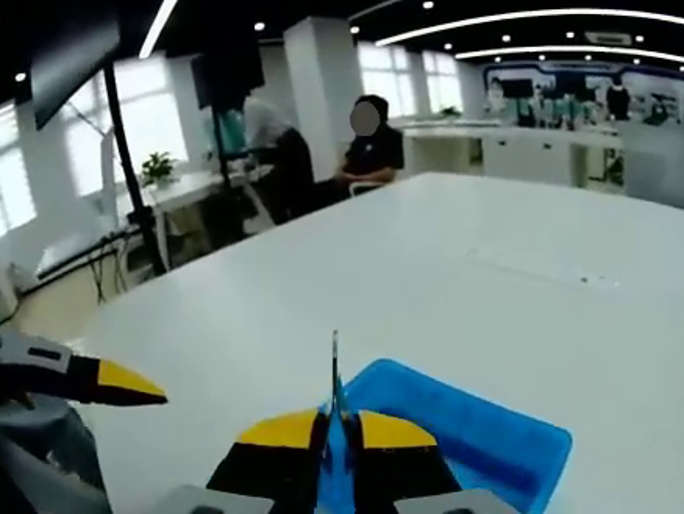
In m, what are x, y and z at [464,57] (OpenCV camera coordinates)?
(2.332, -3.748, 5.096)

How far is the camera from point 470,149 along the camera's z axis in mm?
3631

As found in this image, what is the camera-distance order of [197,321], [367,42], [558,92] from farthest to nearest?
[367,42]
[558,92]
[197,321]

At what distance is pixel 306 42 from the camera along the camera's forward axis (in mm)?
3564

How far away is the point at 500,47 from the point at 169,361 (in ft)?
21.63

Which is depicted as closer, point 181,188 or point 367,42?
point 181,188

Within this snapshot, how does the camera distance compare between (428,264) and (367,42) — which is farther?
(367,42)

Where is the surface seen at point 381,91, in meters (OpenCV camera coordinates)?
(0.666, -2.712, 4.923)

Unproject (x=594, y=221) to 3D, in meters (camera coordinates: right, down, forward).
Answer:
(0.552, -0.076, 0.567)

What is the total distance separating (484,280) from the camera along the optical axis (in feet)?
1.46

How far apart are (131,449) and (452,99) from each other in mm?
6354

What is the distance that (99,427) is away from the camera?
26.1cm

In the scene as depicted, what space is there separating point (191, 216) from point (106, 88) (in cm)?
204.0

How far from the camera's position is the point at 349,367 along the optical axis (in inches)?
13.12

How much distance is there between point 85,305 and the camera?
215.5cm

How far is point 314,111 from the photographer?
13.012 ft

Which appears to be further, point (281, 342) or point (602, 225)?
point (602, 225)

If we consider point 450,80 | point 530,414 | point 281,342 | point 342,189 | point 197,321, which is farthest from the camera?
point 450,80

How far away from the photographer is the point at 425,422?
0.24 metres

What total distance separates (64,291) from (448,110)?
20.302ft

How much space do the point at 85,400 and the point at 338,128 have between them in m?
4.22

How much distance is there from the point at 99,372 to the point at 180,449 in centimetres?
14.1

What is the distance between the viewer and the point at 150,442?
9.80 inches
